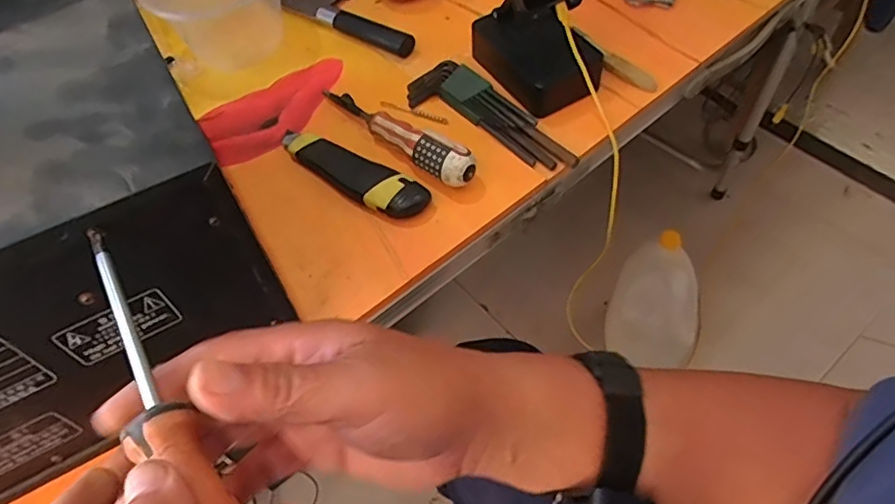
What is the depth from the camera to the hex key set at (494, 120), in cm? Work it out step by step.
Edges: (414, 79), (579, 160)
Real size parallel to the image plane: about 17.0 cm
Apparent size = sqrt((579 - 414)^2 + (160 - 79)^2) = 184 px
Focal length: about 580 px
Depth = focal length * real size / apparent size = 580 * 17.0 / 184 = 53.6 cm
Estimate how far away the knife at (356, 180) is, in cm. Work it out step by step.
Edges: (282, 144), (425, 208)
Real size parallel to the image plane: about 13.8 cm
Apparent size = sqrt((425 - 282)^2 + (208 - 144)^2) = 157 px
Depth = focal length * real size / apparent size = 580 * 13.8 / 157 = 51.0 cm
